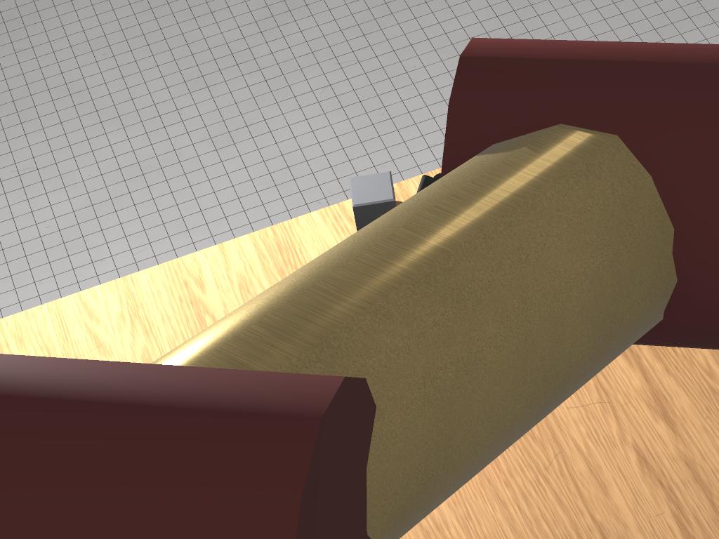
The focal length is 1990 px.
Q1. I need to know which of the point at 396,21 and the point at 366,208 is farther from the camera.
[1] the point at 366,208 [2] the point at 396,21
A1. [2] the point at 396,21

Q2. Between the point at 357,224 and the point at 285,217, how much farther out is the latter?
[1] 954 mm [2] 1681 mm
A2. [1] 954 mm

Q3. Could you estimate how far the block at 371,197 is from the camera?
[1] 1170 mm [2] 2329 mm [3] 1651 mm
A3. [1] 1170 mm

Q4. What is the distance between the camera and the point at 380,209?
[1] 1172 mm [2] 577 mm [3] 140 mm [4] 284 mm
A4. [1] 1172 mm

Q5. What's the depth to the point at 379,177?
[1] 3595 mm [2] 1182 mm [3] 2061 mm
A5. [2] 1182 mm

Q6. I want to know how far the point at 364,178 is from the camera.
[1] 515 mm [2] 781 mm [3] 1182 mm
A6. [3] 1182 mm

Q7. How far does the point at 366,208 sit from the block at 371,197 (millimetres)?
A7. 7 mm.

